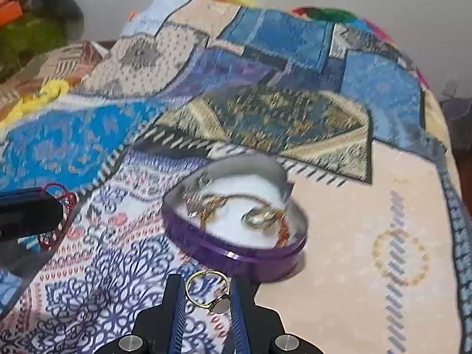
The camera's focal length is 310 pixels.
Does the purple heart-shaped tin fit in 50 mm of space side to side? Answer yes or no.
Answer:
No
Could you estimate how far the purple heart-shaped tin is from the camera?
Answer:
183 mm
